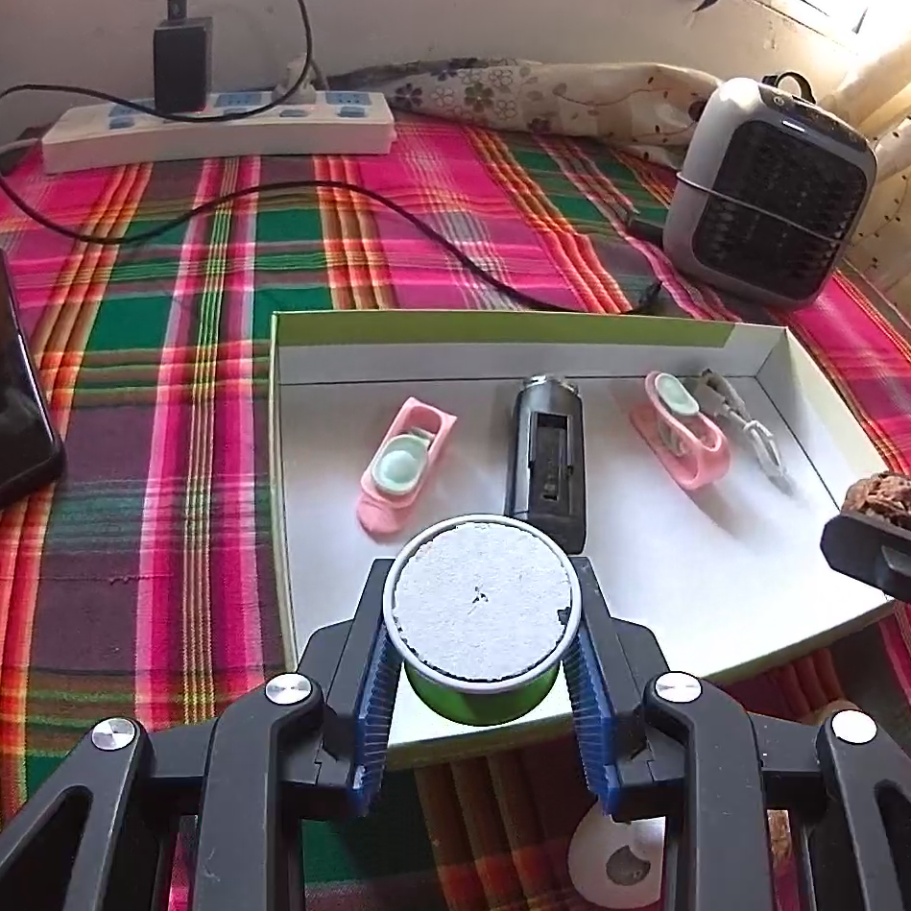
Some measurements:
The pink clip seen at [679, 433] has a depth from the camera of 224 mm.
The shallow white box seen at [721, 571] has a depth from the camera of 204 mm.
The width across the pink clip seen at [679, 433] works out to 26 mm.
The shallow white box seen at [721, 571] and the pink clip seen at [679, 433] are 57 mm apart.
